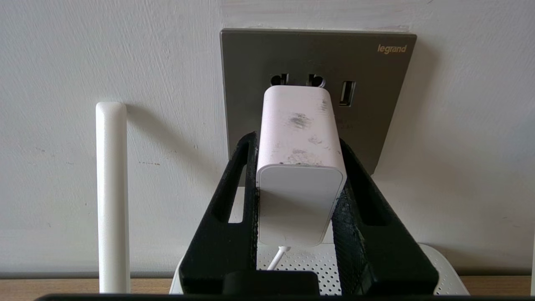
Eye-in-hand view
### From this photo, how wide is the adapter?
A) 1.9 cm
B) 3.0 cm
B

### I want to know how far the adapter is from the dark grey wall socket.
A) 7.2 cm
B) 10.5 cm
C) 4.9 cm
A

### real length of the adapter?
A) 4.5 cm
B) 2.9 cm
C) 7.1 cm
C

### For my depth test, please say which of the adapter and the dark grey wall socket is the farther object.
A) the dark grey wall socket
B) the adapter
A

